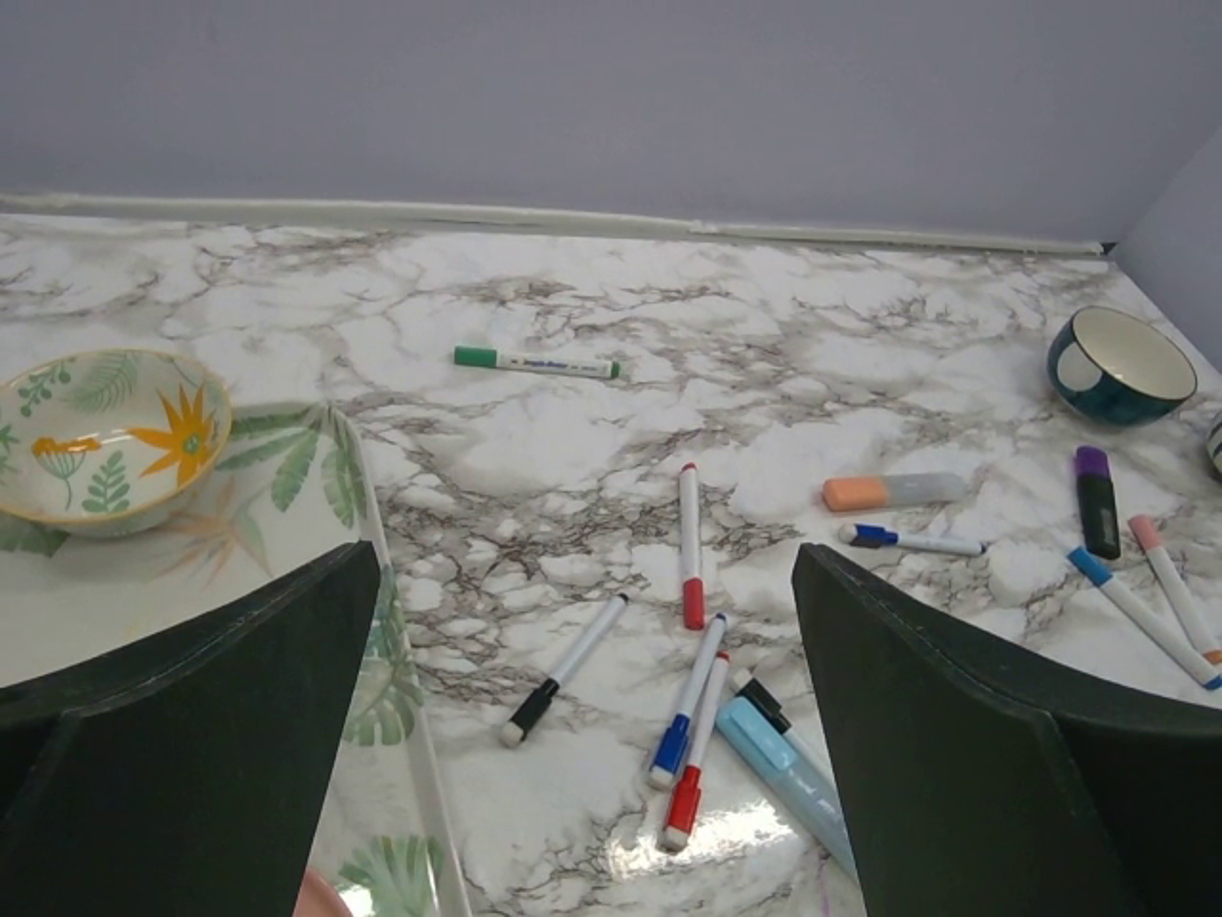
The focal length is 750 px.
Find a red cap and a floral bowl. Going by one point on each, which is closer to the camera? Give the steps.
Red cap: at (684, 801), depth: about 37.9 cm
Floral bowl: at (111, 434), depth: about 43.3 cm
Comparison: 37.9 < 43.3
Closer to the camera: red cap
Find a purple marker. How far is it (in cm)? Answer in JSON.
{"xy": [1096, 497], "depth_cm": 58.4}
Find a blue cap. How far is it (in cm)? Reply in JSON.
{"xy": [1096, 572], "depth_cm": 54.5}
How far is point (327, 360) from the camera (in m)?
0.524
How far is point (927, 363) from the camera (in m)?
0.667
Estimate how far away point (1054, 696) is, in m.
0.074
